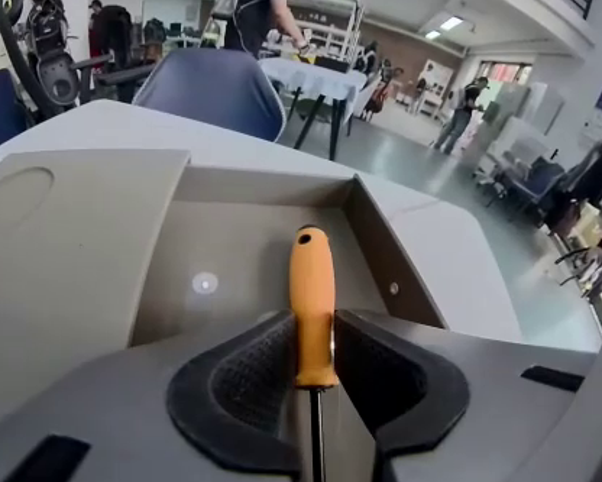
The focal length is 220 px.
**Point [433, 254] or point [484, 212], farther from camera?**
point [484, 212]

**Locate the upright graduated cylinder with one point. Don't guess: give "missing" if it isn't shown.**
missing

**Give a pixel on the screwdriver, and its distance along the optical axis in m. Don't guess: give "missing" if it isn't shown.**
[311, 297], 0.105 m

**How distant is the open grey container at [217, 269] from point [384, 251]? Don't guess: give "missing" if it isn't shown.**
roughly 0.112 m

